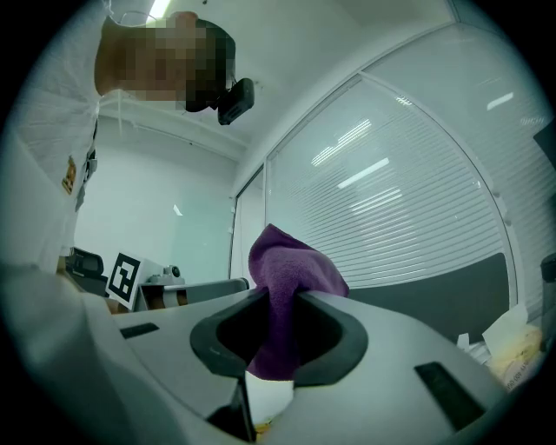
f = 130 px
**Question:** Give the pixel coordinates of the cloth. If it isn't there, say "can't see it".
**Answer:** (x=282, y=292)

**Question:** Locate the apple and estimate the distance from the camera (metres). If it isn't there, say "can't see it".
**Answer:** can't see it

